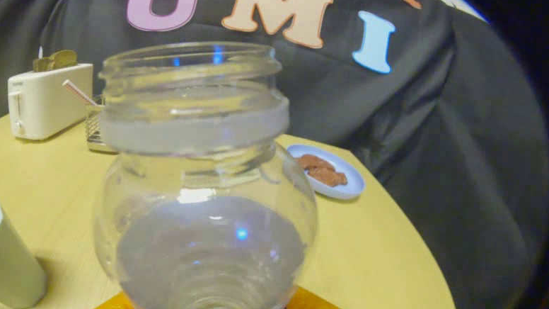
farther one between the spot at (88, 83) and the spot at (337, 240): The spot at (88, 83)
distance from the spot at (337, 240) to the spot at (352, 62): 700 mm
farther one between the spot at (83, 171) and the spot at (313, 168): The spot at (313, 168)
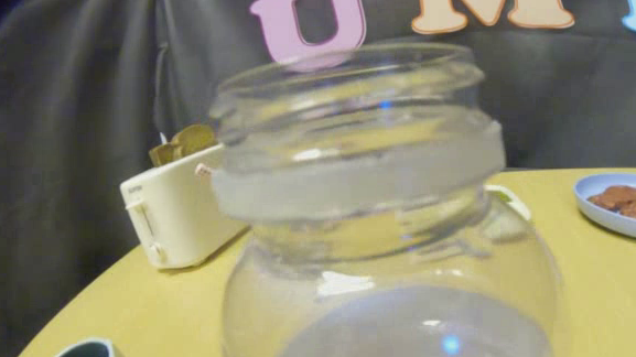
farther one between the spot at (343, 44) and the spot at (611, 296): The spot at (343, 44)
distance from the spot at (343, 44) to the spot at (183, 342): 741 mm
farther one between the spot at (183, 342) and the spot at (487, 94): The spot at (487, 94)
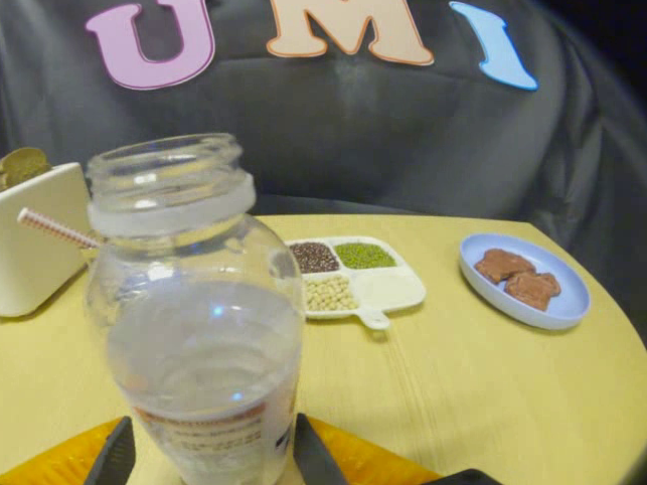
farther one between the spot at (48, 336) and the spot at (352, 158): The spot at (352, 158)
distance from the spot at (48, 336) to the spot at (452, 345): 396 mm
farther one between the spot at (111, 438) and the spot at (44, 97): The spot at (44, 97)
